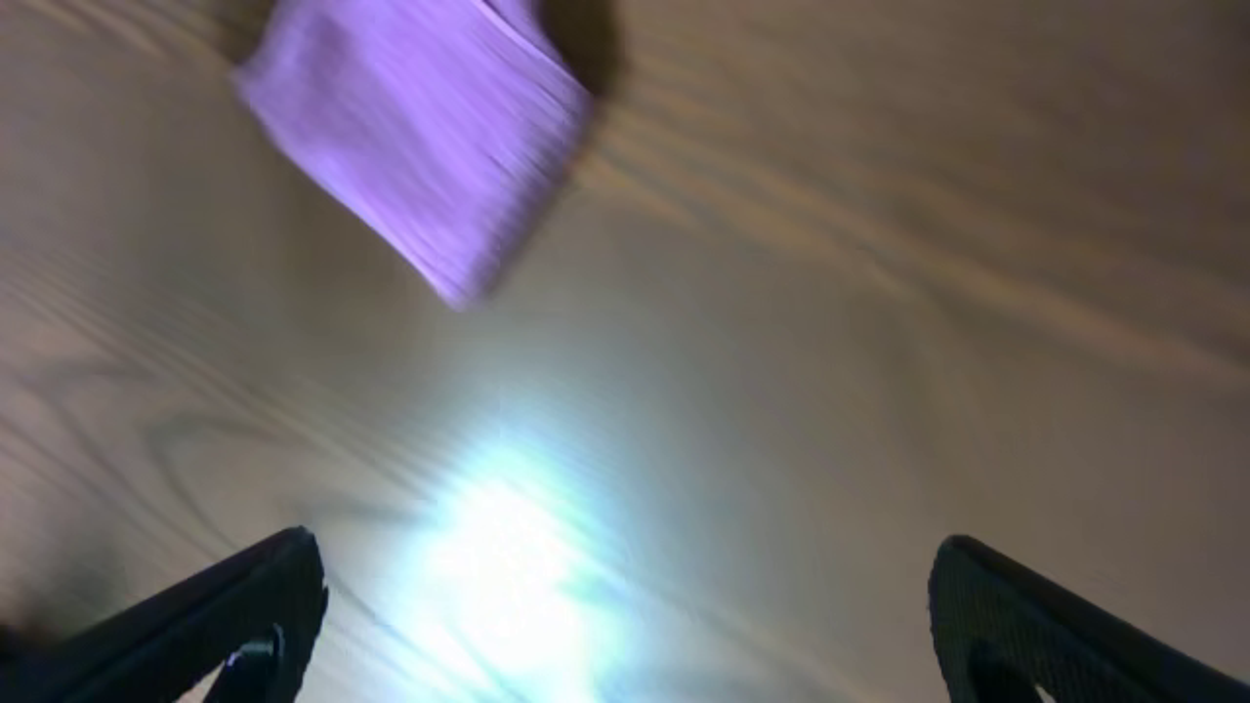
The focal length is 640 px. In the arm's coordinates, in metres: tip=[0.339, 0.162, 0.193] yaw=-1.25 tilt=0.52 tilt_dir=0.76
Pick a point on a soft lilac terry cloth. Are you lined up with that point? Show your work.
Soft lilac terry cloth: pixel (415, 96)
Where the gripper would land: (724, 440)
Gap right in the picture ≈ -0.137 m
Gap up in the picture ≈ 0.157 m
Picture right, in the arm's axes = (cos(yaw), sin(yaw)) = (cos(-1.25), sin(-1.25)) = (0.315, -0.949)
Picture up, in the arm's axes = (-sin(yaw), cos(yaw)) = (0.949, 0.315)
Move = gap right × picture right + gap up × picture up = -0.137 × (0.315, -0.949) + 0.157 × (0.949, 0.315) = (0.106, 0.179) m
New position = tip + move = (0.339, 0.162) + (0.106, 0.179) = (0.445, 0.341) m
Length of the move = √(0.106² + 0.179²) = 0.208 m
Lined up (within 0.02 m)? 0.208 ≥ 0.02, so no
